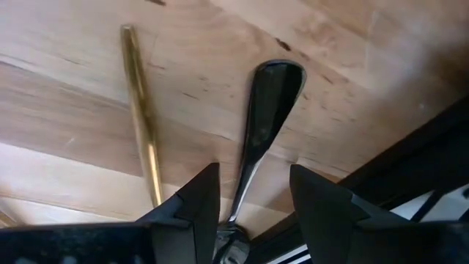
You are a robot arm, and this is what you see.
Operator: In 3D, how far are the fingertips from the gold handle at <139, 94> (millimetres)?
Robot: 61 millimetres.
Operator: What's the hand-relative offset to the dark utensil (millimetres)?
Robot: 3 millimetres right, 45 millimetres up, 18 millimetres back.
